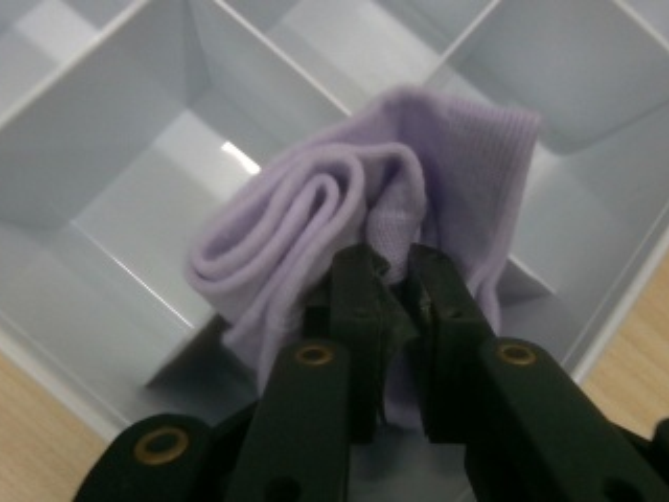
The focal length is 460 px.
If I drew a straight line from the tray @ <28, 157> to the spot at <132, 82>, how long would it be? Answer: 1.3 inches
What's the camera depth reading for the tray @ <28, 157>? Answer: 4.5 inches
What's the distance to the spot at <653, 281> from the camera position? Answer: 7.0 inches
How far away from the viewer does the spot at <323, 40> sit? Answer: 6.7 inches
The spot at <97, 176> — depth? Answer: 5.7 inches
